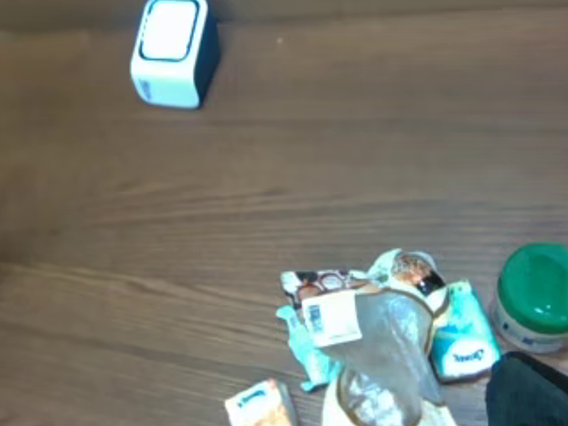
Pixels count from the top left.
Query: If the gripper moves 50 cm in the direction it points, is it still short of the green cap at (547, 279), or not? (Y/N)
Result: N.
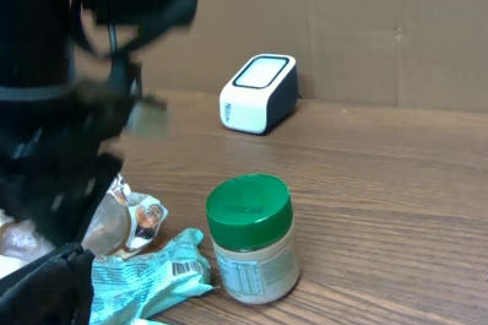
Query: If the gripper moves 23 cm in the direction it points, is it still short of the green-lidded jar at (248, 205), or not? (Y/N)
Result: N.
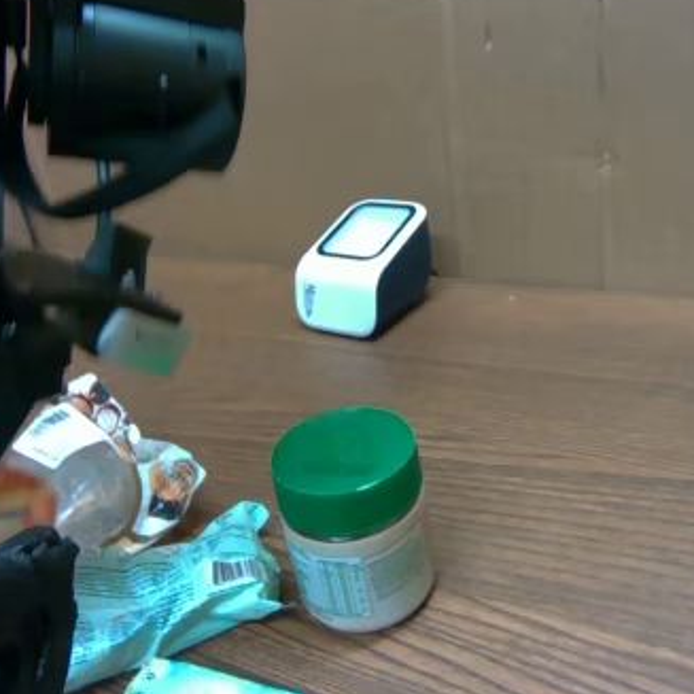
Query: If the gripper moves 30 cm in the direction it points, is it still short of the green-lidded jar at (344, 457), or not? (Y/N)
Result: N.
